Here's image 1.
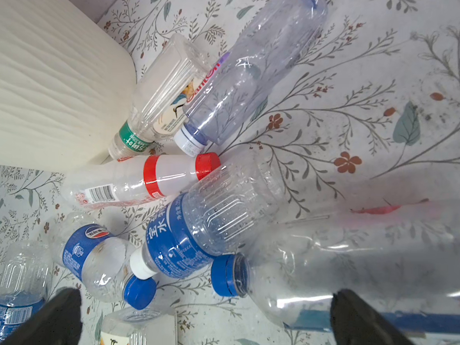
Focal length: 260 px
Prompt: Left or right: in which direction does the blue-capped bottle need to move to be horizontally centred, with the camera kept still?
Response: Right

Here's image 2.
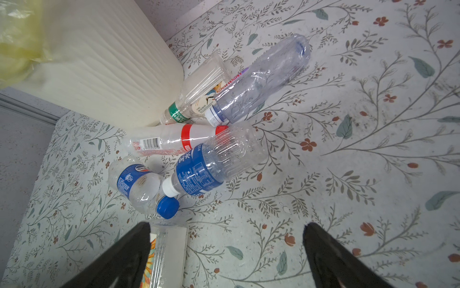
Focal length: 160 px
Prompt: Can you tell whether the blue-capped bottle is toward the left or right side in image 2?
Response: Left

